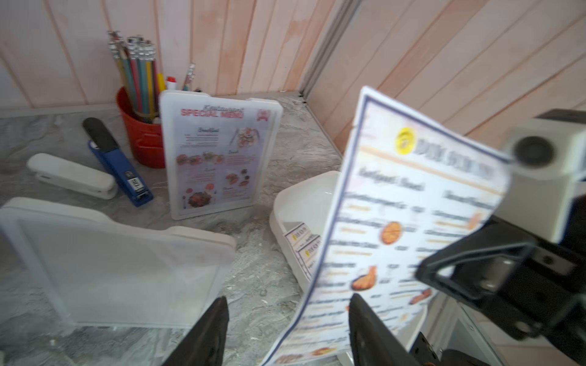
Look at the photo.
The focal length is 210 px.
Input: Placing a thin print of this photo face up on a lightbox and looking down, which side would the white stapler at (69, 176) appear on: right or left?
Output: left
Input: If I flick the red pencil cup at (139, 139) sideways toward whichever left-or-right border of the image is closest, does it go right or left?
Output: left
Input: To shove the empty white menu holder at (110, 262) toward the middle of the image, which side of it do you press on, left or right?
Output: left
